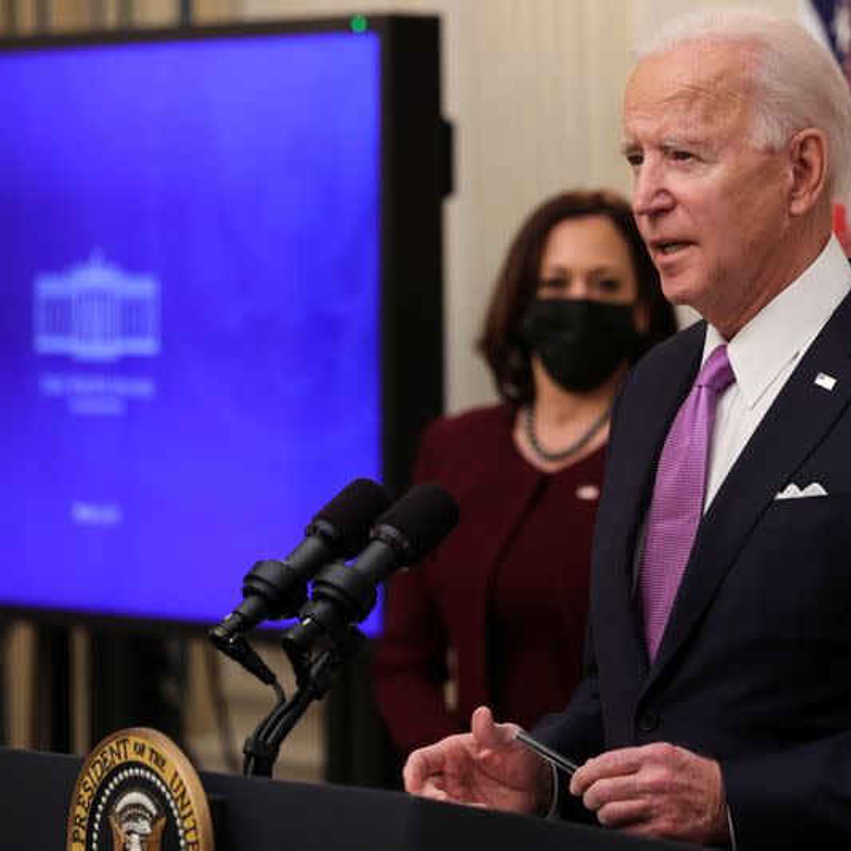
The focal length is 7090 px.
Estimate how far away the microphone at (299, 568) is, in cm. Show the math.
Edge pixels: (218, 647), (381, 484)
True size across the line of sight ≈ 16.6 cm
Size in the image = √((381 - 218)² + (647 - 484)²) = 231 px
Depth = focal length · true size / size in the image = 7090 · 16.6 / 231 = 509.5 cm
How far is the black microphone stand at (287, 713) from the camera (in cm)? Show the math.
Edge pixels: (351, 626), (246, 776)
True size across the line of sight ≈ 13.1 cm
Size in the image = √((351 - 246)² + (776 - 626)²) = 183 px
Depth = focal length · true size / size in the image = 7090 · 13.1 / 183 = 507.5 cm
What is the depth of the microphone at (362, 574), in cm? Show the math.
Edge pixels: (447, 490), (293, 645)
True size across the line of sight ≈ 15.7 cm
Size in the image = √((447 - 293)² + (645 - 490)²) = 218 px
Depth = focal length · true size / size in the image = 7090 · 15.7 / 218 = 510.6 cm
